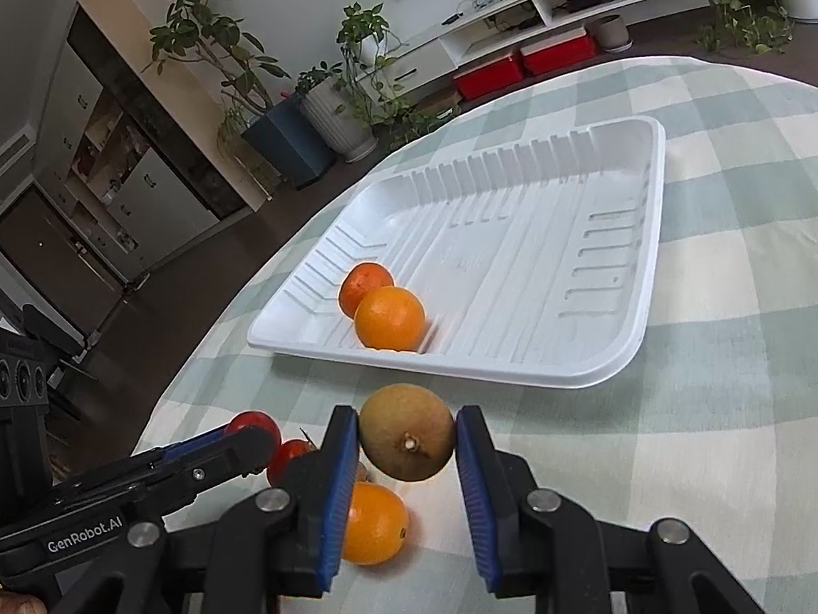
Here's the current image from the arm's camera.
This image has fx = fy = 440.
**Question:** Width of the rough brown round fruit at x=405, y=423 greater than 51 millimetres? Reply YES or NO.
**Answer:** NO

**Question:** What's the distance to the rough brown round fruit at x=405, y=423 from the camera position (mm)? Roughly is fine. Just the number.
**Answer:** 106

